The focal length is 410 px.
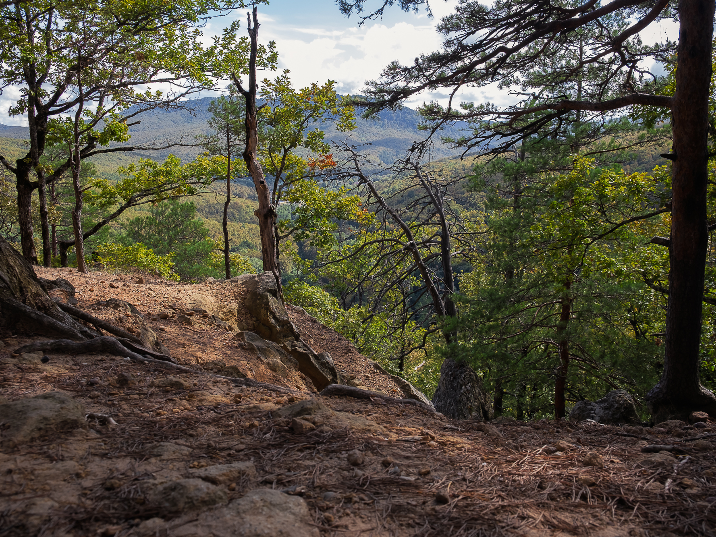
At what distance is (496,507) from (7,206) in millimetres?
15469

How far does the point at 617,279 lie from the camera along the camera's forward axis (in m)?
8.11

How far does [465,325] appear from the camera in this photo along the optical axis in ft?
24.1

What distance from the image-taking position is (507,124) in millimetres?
5728

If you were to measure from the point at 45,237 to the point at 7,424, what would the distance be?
10968mm

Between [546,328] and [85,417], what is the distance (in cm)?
766

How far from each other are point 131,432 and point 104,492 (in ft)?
2.00

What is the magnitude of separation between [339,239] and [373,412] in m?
12.2

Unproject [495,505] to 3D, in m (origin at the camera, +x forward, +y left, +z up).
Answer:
(1.70, -0.57, -0.98)

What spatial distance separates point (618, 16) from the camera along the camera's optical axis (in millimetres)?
5532

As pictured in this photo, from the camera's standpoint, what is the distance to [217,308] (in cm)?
653

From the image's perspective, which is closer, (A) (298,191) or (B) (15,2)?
(B) (15,2)

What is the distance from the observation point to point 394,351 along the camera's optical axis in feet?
46.7

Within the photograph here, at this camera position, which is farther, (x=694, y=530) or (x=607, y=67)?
(x=607, y=67)

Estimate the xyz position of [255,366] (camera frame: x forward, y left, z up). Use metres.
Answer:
(5.16, 1.30, -1.24)

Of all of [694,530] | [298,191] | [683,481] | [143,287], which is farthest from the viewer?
[298,191]

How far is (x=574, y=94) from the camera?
287 inches

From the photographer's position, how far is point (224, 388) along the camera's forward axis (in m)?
3.03

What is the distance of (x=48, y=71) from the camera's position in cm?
876

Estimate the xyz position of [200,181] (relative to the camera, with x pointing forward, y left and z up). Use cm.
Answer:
(1427, 550, 307)

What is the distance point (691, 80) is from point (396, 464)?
494cm

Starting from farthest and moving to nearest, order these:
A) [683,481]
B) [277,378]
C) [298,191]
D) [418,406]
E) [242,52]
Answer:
[298,191] > [242,52] > [277,378] > [418,406] > [683,481]

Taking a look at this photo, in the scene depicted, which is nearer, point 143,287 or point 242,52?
point 143,287
